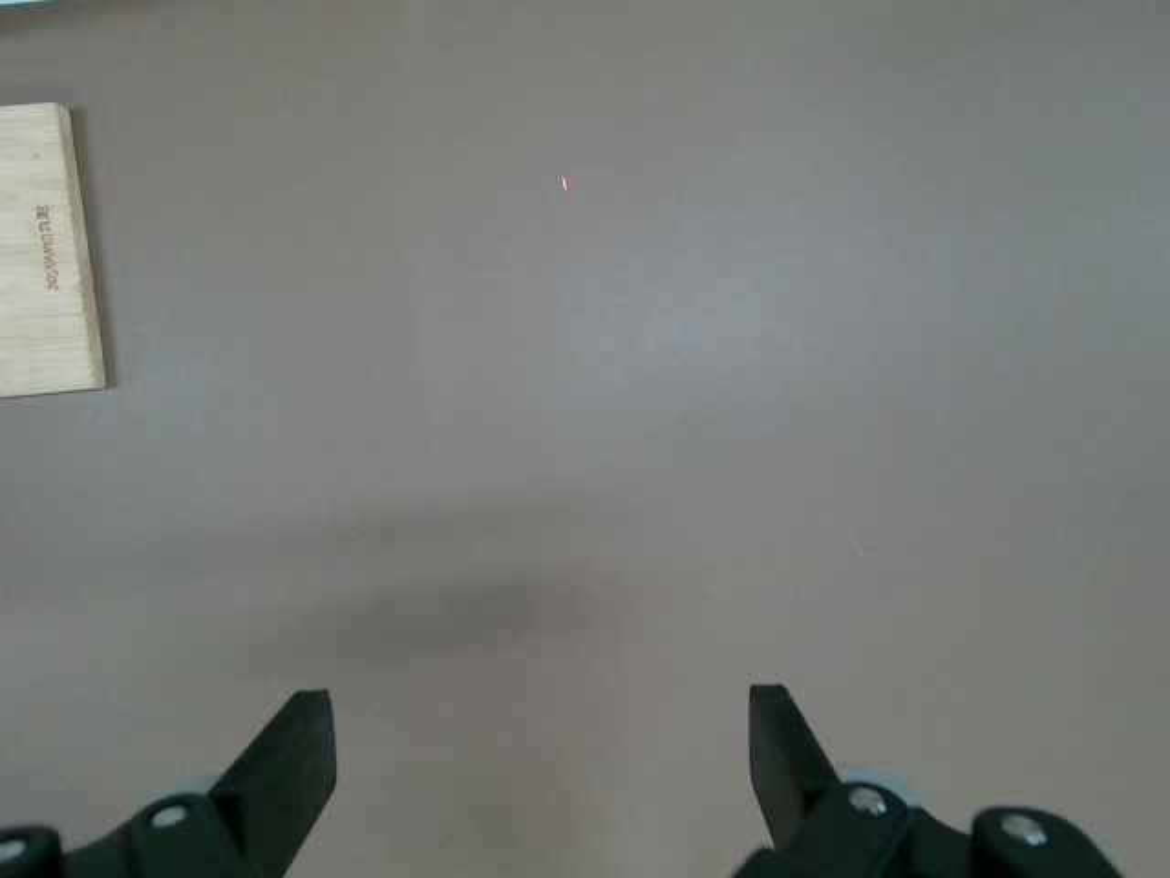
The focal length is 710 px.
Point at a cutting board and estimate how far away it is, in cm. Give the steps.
Position in the image: (50, 342)
Endpoints: (53, 105), (53, 392)
Size in the image = 392 - 105 = 287 px
Real size: about 24.2 cm
Distance = focal length * real size / size in the image = 710 * 24.2 / 287 = 59.9 cm
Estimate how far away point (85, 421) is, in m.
0.615
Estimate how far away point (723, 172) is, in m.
0.600
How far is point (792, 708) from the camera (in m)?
0.134
